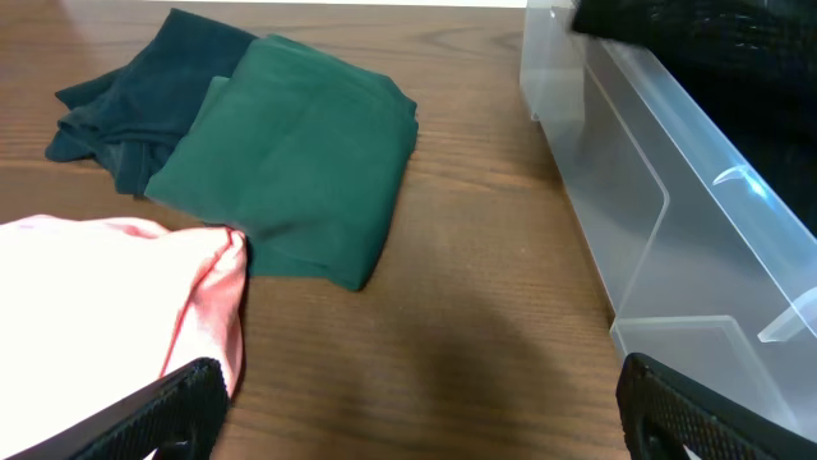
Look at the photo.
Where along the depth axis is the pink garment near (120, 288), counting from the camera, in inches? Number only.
7.9
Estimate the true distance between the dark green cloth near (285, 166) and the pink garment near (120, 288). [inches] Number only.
4.0
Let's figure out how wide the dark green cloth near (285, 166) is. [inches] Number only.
4.9
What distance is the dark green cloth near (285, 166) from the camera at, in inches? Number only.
9.4
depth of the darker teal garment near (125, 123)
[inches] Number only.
12.6
